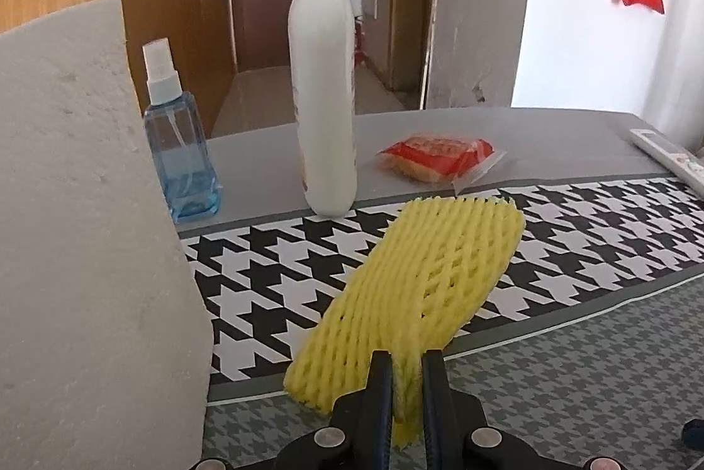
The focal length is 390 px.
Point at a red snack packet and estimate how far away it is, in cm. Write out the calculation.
Location: (438, 158)
Edge pixels: (380, 156), (480, 163)
Apparent size = sqrt((480 - 380)**2 + (163 - 156)**2) = 100 px
Real size ~ 7.7 cm
Depth = focal length * real size / apparent size = 390 * 7.7 / 100 = 30.0 cm
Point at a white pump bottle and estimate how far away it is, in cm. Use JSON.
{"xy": [323, 76], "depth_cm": 19.0}
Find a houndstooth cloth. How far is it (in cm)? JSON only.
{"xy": [592, 227], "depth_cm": 26.0}
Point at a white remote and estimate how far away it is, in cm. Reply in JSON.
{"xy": [699, 183], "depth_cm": 31.0}
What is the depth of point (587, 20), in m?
1.070
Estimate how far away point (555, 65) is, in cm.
117.9
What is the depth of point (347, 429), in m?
0.084
